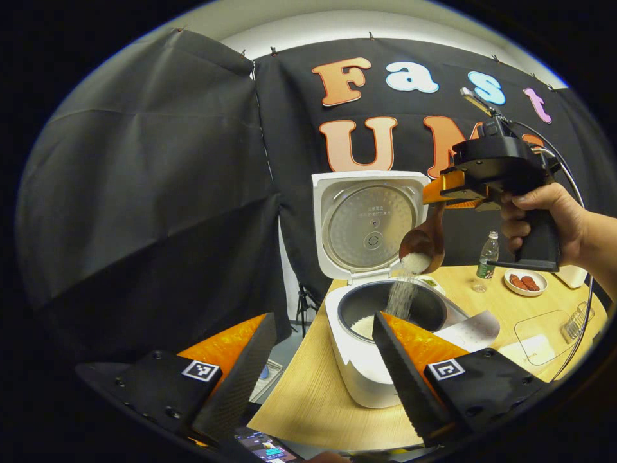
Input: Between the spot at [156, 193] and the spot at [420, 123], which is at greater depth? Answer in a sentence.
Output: That would be the spot at [420, 123].
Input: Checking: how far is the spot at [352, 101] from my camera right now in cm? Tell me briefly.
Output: Looks like 70.1 cm.
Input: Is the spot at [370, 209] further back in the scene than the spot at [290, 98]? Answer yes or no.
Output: no
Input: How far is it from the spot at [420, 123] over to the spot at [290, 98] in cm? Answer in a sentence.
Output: It comes to 60.9 cm.
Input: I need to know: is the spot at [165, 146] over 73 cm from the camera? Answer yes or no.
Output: no
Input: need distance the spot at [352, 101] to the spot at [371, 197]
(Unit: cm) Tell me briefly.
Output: ~67.0 cm
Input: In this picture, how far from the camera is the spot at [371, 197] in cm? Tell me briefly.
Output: About 35.1 cm.
